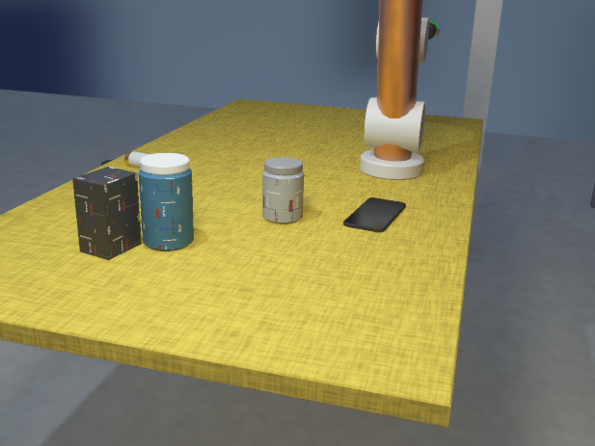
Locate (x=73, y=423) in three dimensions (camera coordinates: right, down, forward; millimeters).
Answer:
(-647, 580, 1920)

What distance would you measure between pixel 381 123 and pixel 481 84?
155.1 centimetres

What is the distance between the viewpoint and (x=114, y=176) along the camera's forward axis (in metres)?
1.01

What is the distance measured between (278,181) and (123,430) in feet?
3.64

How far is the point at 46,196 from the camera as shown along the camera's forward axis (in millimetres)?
1277

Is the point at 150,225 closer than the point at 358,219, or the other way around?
the point at 150,225

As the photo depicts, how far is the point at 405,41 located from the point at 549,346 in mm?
1512

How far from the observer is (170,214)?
1026 millimetres

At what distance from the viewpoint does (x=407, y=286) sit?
960mm

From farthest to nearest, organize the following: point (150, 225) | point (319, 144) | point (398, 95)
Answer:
point (319, 144) → point (398, 95) → point (150, 225)

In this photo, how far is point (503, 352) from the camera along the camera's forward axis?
7.688 ft

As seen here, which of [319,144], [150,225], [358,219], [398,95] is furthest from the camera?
[319,144]

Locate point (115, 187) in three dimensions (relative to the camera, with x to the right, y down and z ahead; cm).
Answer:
(-27.3, -5.4, 99.5)

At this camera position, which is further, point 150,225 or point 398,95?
point 398,95

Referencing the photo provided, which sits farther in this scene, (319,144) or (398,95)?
(319,144)

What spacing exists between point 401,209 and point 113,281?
558mm

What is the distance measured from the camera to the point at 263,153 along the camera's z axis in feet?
5.29

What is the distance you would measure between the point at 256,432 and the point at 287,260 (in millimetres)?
1031

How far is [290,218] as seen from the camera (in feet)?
3.84

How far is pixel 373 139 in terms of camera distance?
4.722 feet

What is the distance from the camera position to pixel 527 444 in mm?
1888

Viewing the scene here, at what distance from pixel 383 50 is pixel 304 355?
0.77 meters

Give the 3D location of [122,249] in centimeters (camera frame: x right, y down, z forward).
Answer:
(-27.3, 4.2, 103.9)
